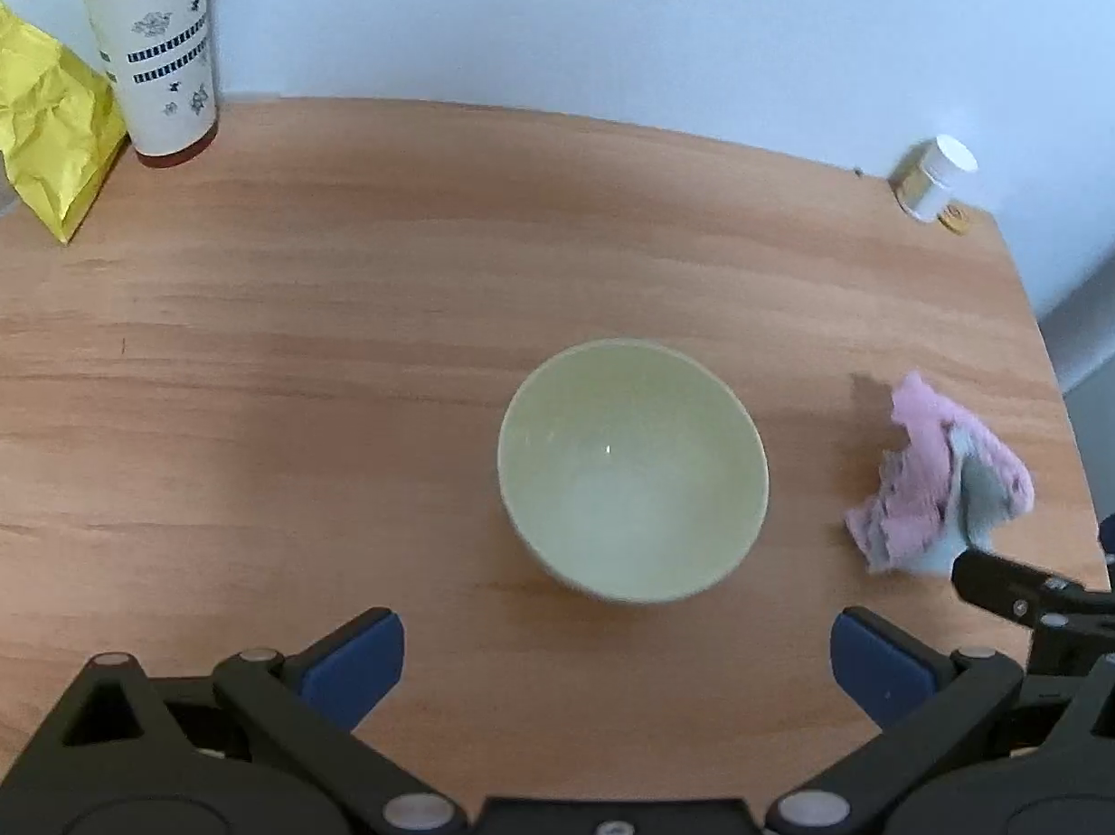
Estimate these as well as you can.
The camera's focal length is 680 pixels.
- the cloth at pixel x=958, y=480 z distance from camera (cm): 35.6
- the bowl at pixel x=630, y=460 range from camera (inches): 12.9
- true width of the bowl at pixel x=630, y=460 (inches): 4.6
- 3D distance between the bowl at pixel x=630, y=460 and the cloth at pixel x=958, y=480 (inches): 7.6
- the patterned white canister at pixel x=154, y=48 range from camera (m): 0.276
